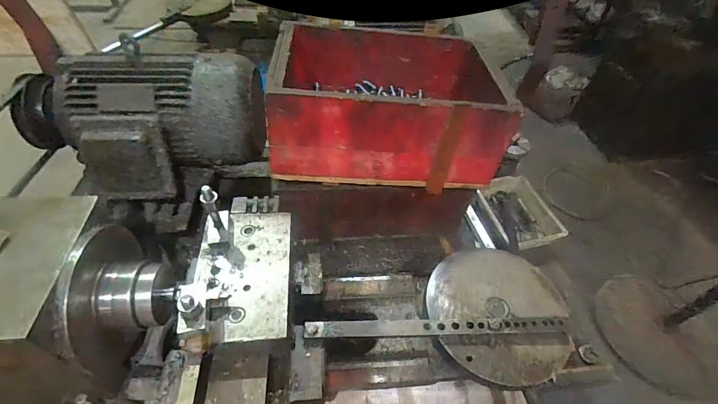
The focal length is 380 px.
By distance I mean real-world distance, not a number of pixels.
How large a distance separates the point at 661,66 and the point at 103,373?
1.984 metres

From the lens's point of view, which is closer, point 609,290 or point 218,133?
point 218,133

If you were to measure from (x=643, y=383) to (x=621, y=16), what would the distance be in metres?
1.435

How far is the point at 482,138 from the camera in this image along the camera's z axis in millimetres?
538

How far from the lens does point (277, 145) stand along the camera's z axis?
535mm

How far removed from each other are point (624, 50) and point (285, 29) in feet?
5.341

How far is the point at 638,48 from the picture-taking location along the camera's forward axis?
1.553m

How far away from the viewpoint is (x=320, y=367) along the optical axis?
44.5cm

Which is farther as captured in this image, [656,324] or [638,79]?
[638,79]

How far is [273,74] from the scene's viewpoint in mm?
516

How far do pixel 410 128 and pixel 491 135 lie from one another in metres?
0.115

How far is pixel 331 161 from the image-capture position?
572mm

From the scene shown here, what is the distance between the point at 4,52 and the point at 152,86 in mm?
518

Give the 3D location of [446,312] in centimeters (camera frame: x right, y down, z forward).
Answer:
(11.4, 14.5, 49.5)

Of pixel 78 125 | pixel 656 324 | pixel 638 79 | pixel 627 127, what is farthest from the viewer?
pixel 627 127

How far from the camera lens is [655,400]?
1.236 metres

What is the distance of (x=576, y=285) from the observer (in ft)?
5.175

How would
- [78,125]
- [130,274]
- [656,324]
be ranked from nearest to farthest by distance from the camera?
[130,274] → [78,125] → [656,324]

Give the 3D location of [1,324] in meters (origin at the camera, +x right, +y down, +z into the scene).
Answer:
(-0.294, 0.101, 0.310)

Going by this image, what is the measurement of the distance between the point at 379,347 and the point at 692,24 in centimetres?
163.2

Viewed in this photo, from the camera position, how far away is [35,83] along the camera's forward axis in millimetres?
622

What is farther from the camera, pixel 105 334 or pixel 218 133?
pixel 218 133

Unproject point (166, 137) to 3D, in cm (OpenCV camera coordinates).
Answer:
(-29.7, -10.0, 58.1)
